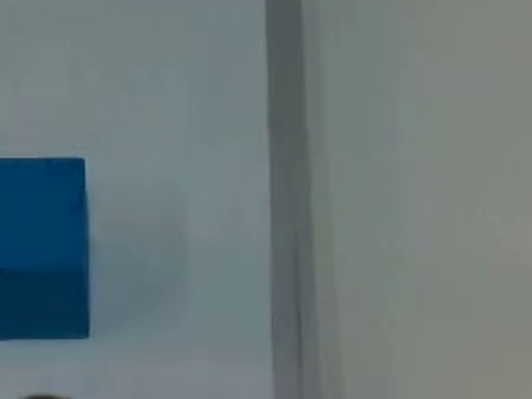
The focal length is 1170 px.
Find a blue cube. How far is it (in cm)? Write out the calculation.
Location: (18, 211)
Opposite edges: (12, 159), (16, 339)
Span in the image = √((16 − 12)² + (339 − 159)²) = 180 px
Physical span ≈ 6.6 cm
Distance = focal length × physical span ÷ span in the image = 1170 × 6.6 ÷ 180 = 42.9 cm
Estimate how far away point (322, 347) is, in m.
0.426
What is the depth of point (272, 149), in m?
0.484
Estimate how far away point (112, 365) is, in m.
0.423
